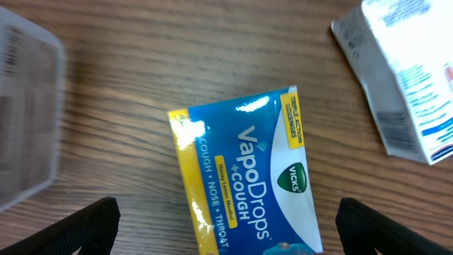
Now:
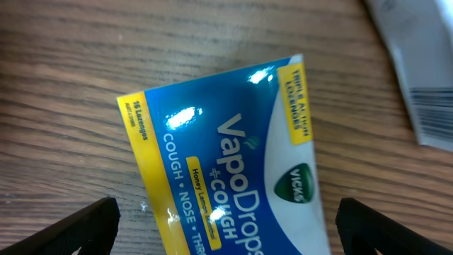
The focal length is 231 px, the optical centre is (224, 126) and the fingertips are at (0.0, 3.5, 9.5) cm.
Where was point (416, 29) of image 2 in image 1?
[374, 72]
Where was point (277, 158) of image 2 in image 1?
[280, 158]
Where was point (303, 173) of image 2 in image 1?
[298, 169]
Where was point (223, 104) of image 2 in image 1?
[242, 119]
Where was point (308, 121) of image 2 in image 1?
[302, 132]
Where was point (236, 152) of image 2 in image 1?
[250, 153]
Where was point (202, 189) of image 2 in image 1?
[225, 180]
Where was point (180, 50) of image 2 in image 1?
[208, 80]
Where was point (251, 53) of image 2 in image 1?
[260, 84]
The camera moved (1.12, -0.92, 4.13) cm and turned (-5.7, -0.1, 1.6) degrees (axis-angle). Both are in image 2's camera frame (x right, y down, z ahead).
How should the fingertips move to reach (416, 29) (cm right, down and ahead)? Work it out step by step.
Match in image 1: (374, 72)
Lens distortion: small
With the camera's turn undone = (374, 72) rotated by (5.7, 0.1, -1.6) degrees = (377, 43)
Disparity in x = 377 - 416 = -39 px
Pixels from centre = 377 - 224 = 153 px
Depth = (focal length * move right - pixels from centre * move ahead) / disparity = (231 * 1.12 - 153 * 4.13) / (-39) = (258.72 - 631.89) / (-39) = -373.17 / (-39) = 9.6 cm
Right of the camera: about 8.1 cm
Down from the camera: about -4.1 cm
From the fingertips = (right, down, depth) - fingertips = (8.1, -4.1, 9.6) - (0.0, 3.5, 9.5) = (8.1, -7.6, 0.1) cm
Between the fingers? no
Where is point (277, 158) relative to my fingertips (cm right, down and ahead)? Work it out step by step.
Match in image 1: (280, 158)
Lens distortion: small
With the camera's turn undone = (280, 158) rotated by (5.7, 0.1, -1.6) degrees = (280, 133)
Disparity in y = 133 - 158 = -25 px
Pixels from centre = 133 - 126 = 7 px
Depth = (focal length * move down - pixels from centre * move ahead) / disparity = (231 * (-0.92) - 7 * 4.13) / (-25) = (-212.52 - 28.91) / (-25) = -241.43 / (-25) = 9.7 cm
Right of the camera = (x - centre x) * depth / focal length = (277 - 224) * 9.7 / 231 = 2.2 cm
Down from the camera = (y - centre y) * depth / focal length = (158 - 126) * 9.7 / 231 = 1.3 cm
From the fingertips = (right, down, depth) - fingertips = (2.2, 1.3, 9.7) - (0.0, 3.5, 9.5) = (2.2, -2.2, 0.2) cm
Between the fingers? no
